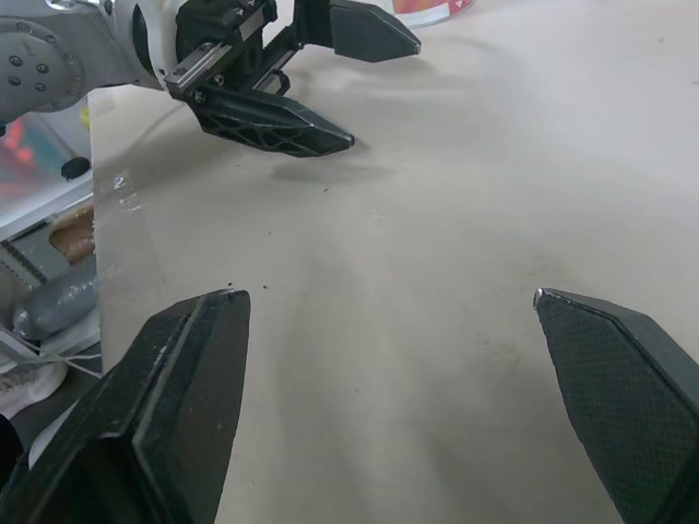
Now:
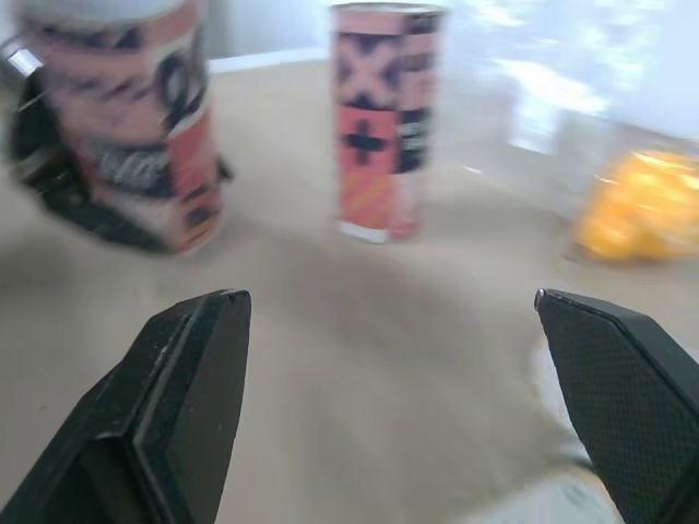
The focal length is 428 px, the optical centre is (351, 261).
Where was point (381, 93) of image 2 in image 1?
out of view
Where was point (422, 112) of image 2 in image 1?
out of view
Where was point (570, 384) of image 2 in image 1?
on the gripper
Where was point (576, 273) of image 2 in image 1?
out of view
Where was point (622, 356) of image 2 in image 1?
on the gripper
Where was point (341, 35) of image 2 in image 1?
out of view
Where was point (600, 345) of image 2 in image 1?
on the gripper
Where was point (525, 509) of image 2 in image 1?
out of view
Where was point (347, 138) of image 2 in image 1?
out of view
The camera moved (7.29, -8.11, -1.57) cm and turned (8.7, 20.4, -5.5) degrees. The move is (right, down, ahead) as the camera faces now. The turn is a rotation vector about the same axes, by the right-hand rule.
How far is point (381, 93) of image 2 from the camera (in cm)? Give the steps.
In image 1: out of view, so can't triangulate
Depth ≈ 25.8 cm
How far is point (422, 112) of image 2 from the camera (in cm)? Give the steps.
In image 1: out of view, so can't triangulate
Depth ≈ 27.0 cm
